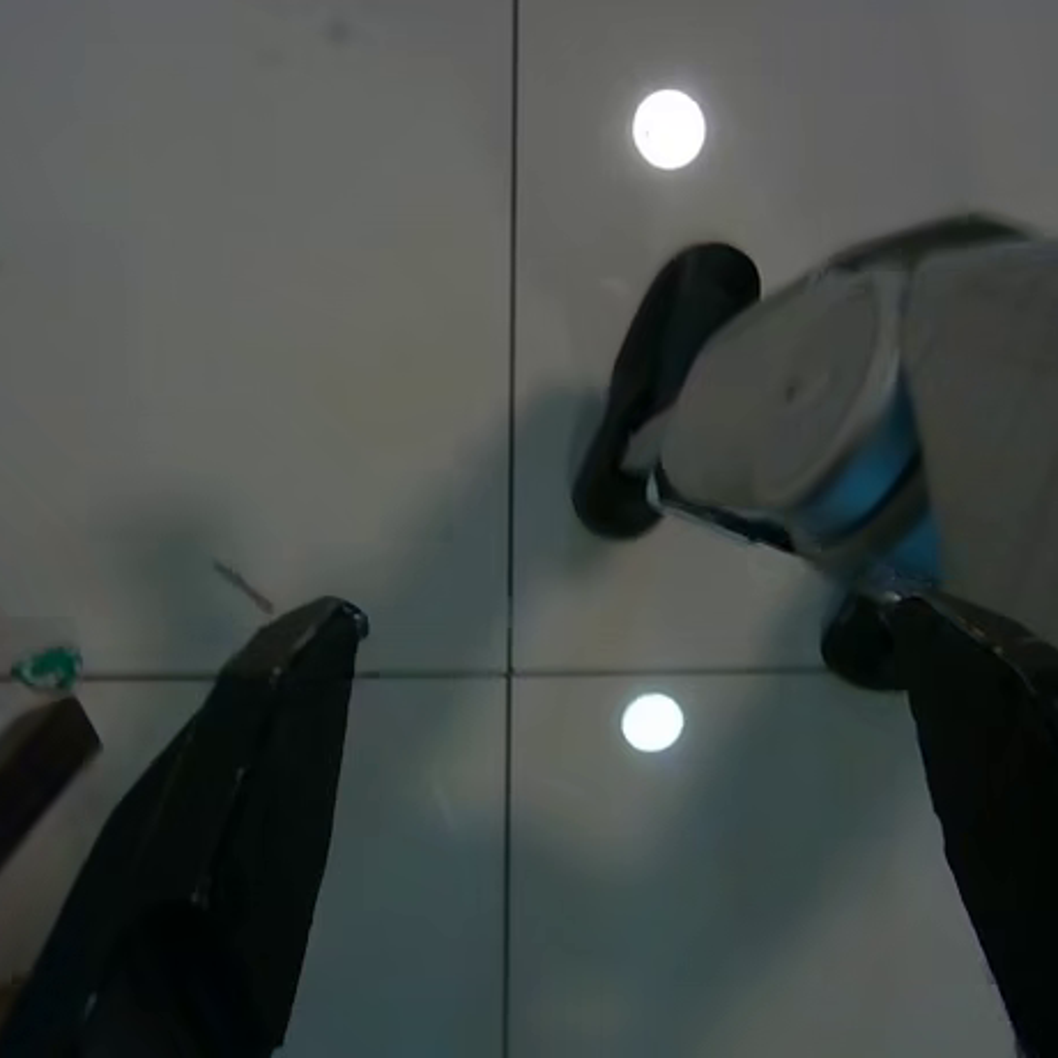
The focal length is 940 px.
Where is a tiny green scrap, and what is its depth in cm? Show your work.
Position in the image: (44, 663)
Edge pixels: (12, 670), (81, 670)
Apparent size = 81 - 12 = 69 px
True size: about 4.1 cm
Distance from the camera = focal length * true size / apparent size = 940 * 4.1 / 69 = 55.9 cm
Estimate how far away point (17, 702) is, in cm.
57.5
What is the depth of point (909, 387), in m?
0.19
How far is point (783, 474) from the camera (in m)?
0.22
